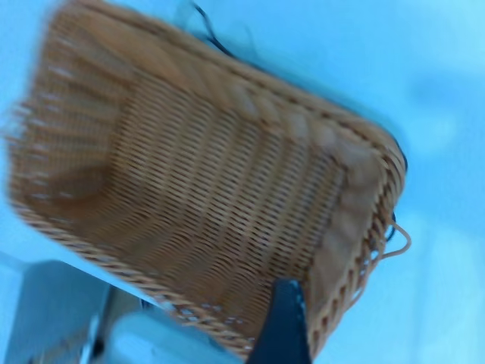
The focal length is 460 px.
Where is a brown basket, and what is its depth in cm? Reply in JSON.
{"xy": [211, 183], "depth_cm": 45.5}
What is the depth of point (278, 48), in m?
0.425
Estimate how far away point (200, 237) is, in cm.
46.6
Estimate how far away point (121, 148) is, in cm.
48.3
